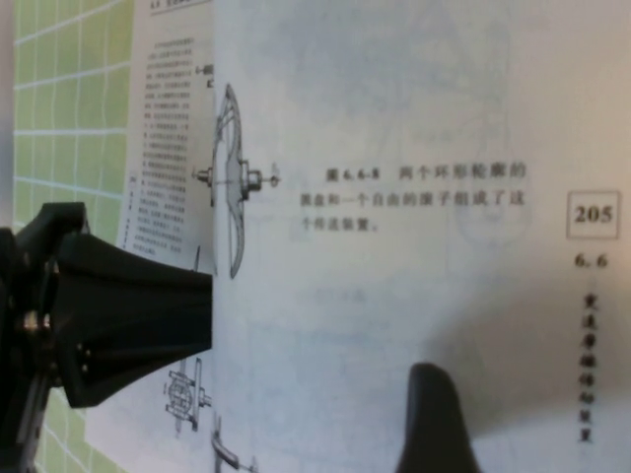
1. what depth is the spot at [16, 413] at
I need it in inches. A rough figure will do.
Approximately 8 in.
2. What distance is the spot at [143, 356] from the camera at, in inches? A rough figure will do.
Approximately 9 in.
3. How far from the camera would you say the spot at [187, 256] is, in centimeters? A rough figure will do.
Approximately 30 cm.
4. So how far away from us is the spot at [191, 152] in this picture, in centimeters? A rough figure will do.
Approximately 29 cm.
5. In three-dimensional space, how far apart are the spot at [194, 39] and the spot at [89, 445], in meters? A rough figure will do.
Approximately 0.29 m.
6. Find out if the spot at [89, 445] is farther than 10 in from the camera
Yep.
